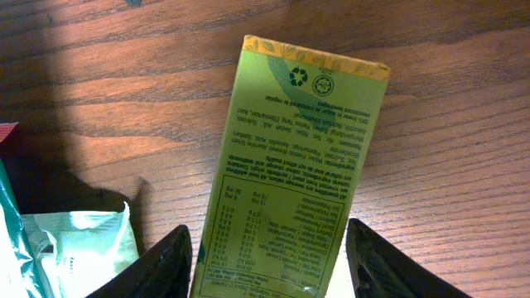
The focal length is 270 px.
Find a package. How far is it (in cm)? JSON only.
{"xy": [308, 93], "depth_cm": 7.2}
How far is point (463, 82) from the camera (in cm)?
11.4
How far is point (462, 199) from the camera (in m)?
0.120
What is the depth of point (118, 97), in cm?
13.7
